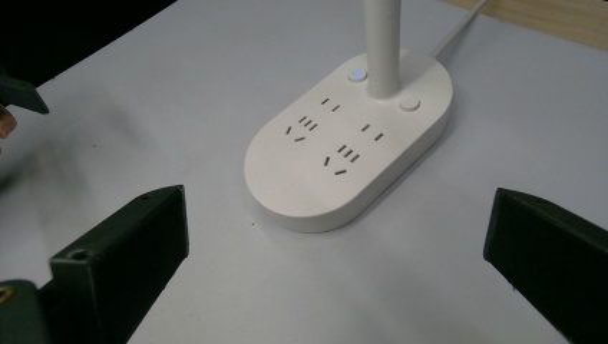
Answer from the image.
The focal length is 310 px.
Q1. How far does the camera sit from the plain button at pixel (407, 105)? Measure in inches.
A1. 8.9 inches

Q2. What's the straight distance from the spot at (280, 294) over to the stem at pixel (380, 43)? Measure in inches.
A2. 7.0 inches

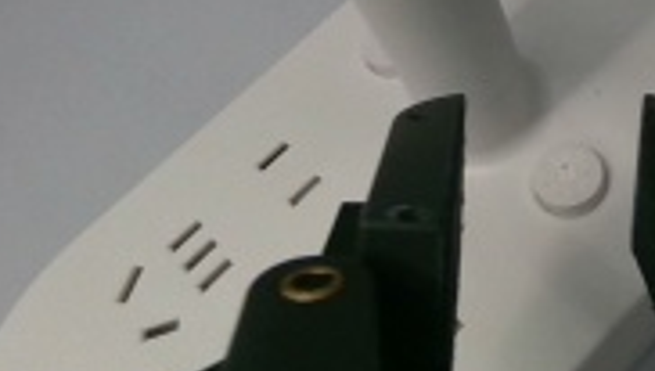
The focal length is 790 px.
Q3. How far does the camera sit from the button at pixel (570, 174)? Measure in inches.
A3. 5.5 inches

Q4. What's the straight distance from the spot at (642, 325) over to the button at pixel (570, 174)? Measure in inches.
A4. 1.2 inches

